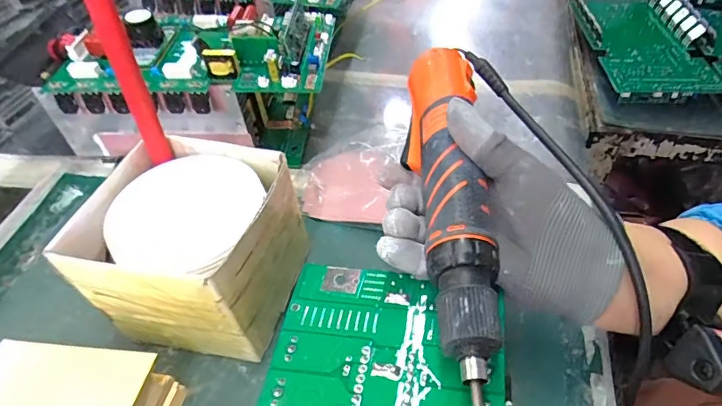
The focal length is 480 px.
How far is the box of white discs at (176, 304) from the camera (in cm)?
33.5
